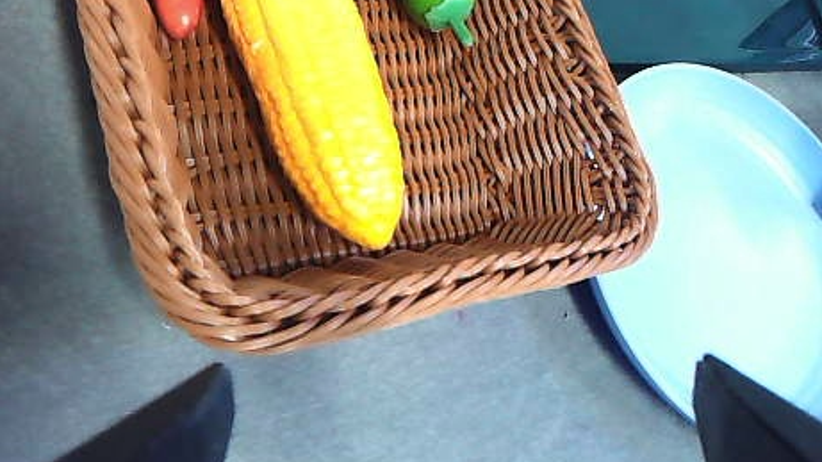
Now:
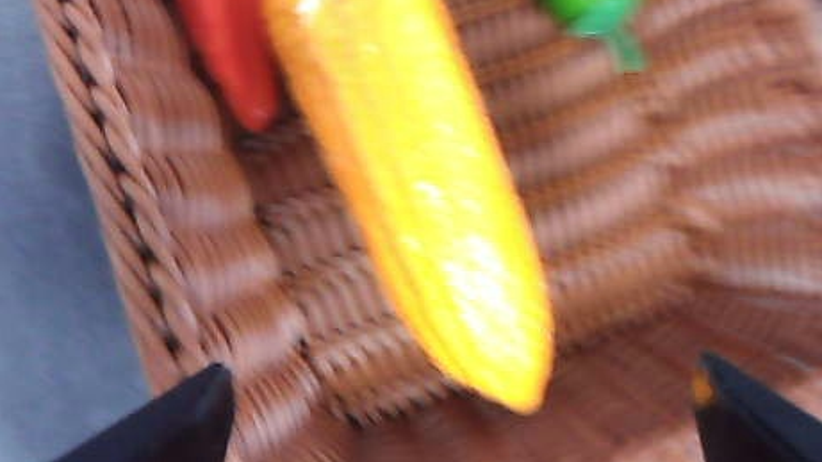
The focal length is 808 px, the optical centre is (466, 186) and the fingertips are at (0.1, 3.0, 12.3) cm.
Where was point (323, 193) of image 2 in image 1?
[224, 101]
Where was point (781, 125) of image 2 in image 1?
[564, 98]
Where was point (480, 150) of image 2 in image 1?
[367, 55]
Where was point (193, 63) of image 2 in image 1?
out of view
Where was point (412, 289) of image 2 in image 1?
[309, 139]
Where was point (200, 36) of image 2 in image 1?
out of view
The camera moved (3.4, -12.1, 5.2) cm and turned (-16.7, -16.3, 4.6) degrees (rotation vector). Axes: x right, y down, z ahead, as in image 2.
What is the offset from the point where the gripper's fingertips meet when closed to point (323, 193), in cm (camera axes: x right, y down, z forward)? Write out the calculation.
In image 1: (224, 101)
Lens distortion: small
With the camera's turn undone = (224, 101) rotated by (16.7, 16.3, -4.6) degrees = (438, -132)
Disparity in y = -132 - 193 = -325 px
Pixels from centre = -132 - 186 = -318 px
Depth = (focal length · move down - pixels from centre · move ahead) / disparity = (808 · (-12.1) - (-318) · 5.2) / (-325) = (-9776.8 - (-1653.6)) / (-325) = -8123.2 / (-325) = 25.0 cm
Right of the camera = (x - centre x) · depth / focal length = (323 - 466) · 25.0 / 808 = -4.4 cm
Down from the camera = (y - centre y) · depth / focal length = (193 - 186) · 25.0 / 808 = 0.2 cm
Offset = (right, down, depth) - fingertips = (-4.4, 0.2, 25.0) - (0.1, 3.0, 12.3) = (-4.5, -2.8, 12.7) cm
Would the fingertips close on that exact spot? no
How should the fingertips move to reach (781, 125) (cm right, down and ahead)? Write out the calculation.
In image 1: (564, 98)
Lens distortion: small
With the camera's turn undone = (564, 98) rotated by (16.7, 16.3, -4.6) degrees = (814, -195)
Disparity in y = -195 - 125 = -320 px
Pixels from centre = -195 - 186 = -381 px
Depth = (focal length · move down - pixels from centre · move ahead) / disparity = (808 · (-12.1) - (-381) · 5.2) / (-320) = (-9776.8 - (-1981.2)) / (-320) = -7795.6 / (-320) = 24.4 cm
Right of the camera = (x - centre x) · depth / focal length = (781 - 466) · 24.4 / 808 = 9.5 cm
Down from the camera = (y - centre y) · depth / focal length = (125 - 186) · 24.4 / 808 = -1.8 cm
Offset = (right, down, depth) - fingertips = (9.5, -1.8, 24.4) - (0.1, 3.0, 12.3) = (9.4, -4.8, 12.1) cm
Would the fingertips close on that exact spot? no
